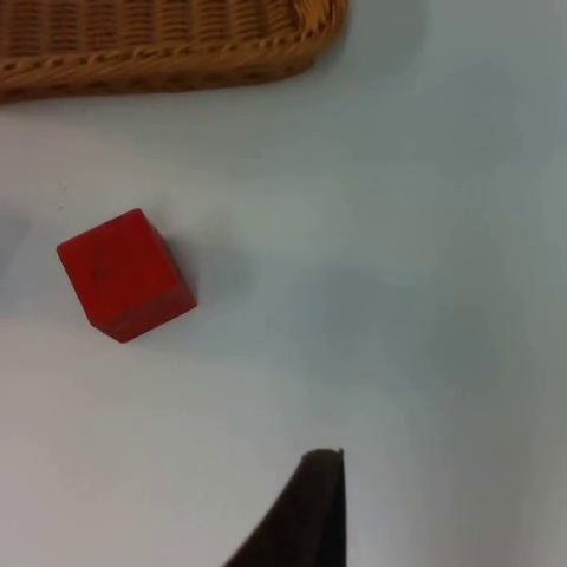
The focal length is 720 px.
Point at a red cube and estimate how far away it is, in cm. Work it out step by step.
Location: (124, 273)
Endpoints: (100, 225), (152, 328)
Span in pixels = sqrt((152 - 100)**2 + (328 - 225)**2) = 115 px
Physical span ~ 6.5 cm
Depth = focal length * physical span / span in pixels = 720 * 6.5 / 115 = 40.7 cm
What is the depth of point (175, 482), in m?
0.399
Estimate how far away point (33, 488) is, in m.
0.398
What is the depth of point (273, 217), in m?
0.443
